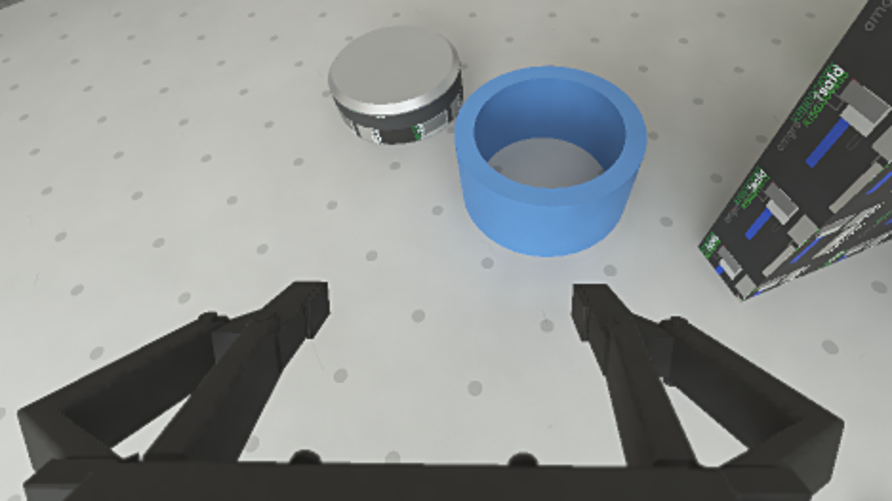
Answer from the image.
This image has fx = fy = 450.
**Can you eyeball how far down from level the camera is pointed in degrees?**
60°

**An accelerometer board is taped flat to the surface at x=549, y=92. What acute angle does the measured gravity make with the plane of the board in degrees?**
0°

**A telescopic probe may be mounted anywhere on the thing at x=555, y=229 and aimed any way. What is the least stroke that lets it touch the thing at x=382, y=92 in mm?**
28 millimeters

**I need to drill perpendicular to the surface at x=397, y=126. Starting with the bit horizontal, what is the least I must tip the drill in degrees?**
0°

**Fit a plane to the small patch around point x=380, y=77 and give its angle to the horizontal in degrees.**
0°

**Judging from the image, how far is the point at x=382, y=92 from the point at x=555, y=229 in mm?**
135 millimeters

